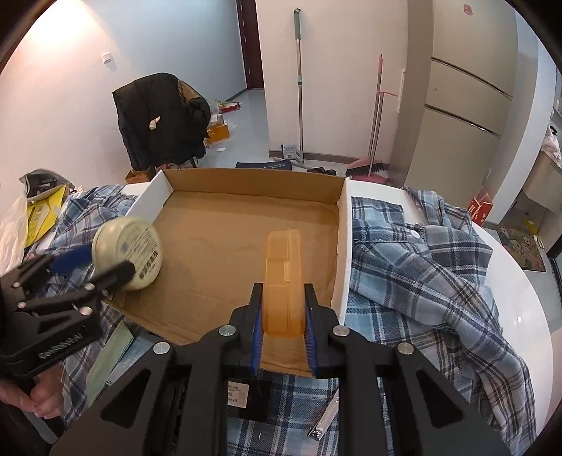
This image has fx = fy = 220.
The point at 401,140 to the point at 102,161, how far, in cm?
About 226.6 cm
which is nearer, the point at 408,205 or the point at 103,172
The point at 408,205
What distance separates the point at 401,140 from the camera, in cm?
About 112.2 cm
